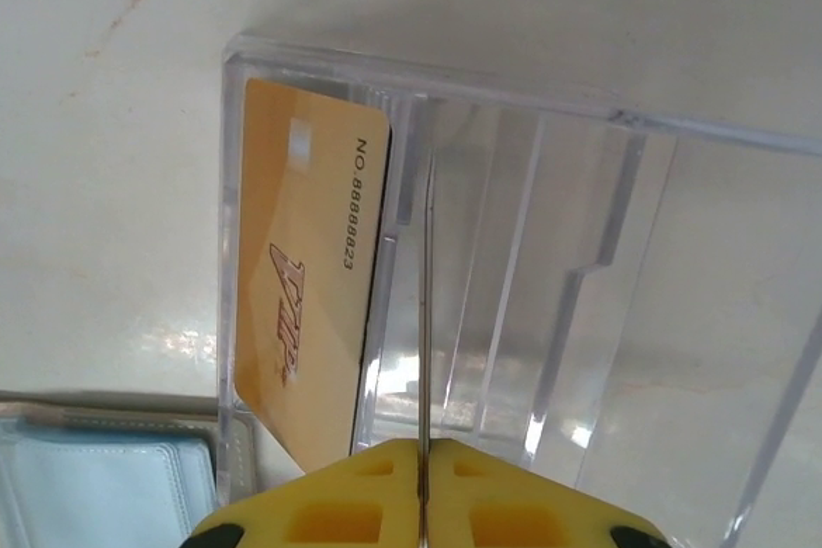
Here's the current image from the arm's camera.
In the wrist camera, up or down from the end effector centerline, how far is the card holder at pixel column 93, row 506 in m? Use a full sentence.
In the end effector frame, the vertical misalignment between the approach axis and the card holder at pixel column 93, row 506 is 0.07 metres down.

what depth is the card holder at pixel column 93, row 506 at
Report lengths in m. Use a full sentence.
Judging by eye, the card holder at pixel column 93, row 506 is 0.17 metres from the camera.

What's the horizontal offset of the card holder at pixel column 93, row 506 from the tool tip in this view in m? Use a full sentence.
The left-right offset of the card holder at pixel column 93, row 506 with respect to the end effector is 0.10 metres left.

